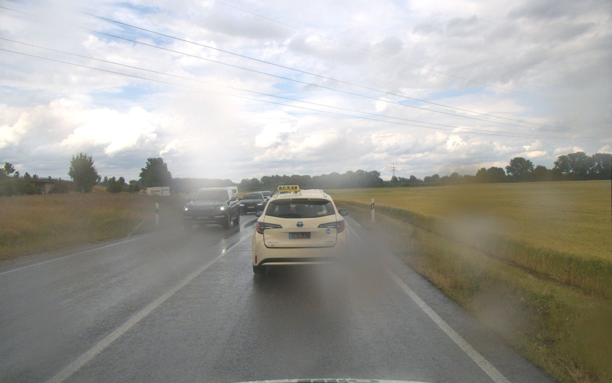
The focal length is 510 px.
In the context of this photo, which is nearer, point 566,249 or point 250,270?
point 250,270

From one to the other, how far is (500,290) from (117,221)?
2267 cm

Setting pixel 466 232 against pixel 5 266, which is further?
pixel 466 232

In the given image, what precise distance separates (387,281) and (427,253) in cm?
274

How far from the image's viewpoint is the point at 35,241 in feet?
50.7

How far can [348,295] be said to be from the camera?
770cm

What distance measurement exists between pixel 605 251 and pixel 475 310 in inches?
341

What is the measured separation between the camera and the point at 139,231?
21.0 m

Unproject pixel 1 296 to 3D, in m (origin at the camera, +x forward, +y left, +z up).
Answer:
(7.47, 4.50, -1.50)

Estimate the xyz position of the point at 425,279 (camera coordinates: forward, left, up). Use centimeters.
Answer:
(867, -193, -146)

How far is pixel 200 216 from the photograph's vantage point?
69.0 feet

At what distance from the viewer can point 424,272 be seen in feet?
30.8

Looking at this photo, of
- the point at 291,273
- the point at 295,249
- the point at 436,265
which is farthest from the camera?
the point at 436,265

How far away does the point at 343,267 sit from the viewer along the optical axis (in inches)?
344

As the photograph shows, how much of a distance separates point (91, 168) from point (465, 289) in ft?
212

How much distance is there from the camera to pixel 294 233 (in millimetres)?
8376

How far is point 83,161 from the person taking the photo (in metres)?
64.8

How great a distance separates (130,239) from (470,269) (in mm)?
11293

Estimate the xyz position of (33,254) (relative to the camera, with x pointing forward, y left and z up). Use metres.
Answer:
(12.92, 6.96, -1.59)

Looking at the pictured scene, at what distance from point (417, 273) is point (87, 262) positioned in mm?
6994

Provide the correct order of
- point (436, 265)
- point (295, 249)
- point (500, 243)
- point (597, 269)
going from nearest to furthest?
1. point (295, 249)
2. point (436, 265)
3. point (597, 269)
4. point (500, 243)

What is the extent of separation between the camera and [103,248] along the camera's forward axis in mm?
14056

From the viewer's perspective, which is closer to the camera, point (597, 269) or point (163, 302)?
point (163, 302)
